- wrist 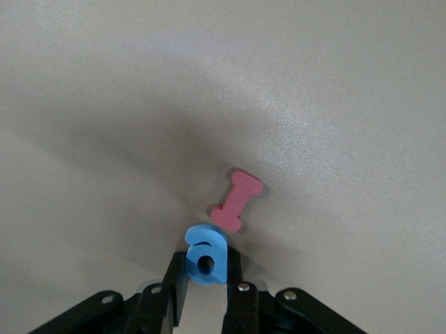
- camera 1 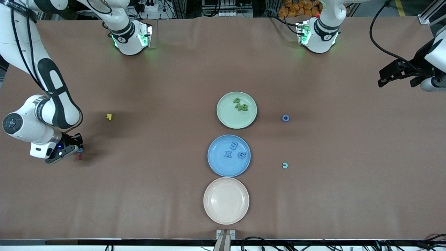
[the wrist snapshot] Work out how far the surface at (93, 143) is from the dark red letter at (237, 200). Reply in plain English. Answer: Around 0.084 meters, point to point.
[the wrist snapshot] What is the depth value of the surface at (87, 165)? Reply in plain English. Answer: That's 0.148 meters.
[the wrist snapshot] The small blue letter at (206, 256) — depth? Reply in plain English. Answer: 0.151 meters or so.
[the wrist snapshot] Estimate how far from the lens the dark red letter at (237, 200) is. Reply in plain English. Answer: The camera is 0.143 meters from the dark red letter at (237, 200).
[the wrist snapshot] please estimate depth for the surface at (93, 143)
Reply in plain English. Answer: It's about 0.146 meters away.
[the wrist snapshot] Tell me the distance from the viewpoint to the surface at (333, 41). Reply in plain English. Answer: Close to 0.140 meters.
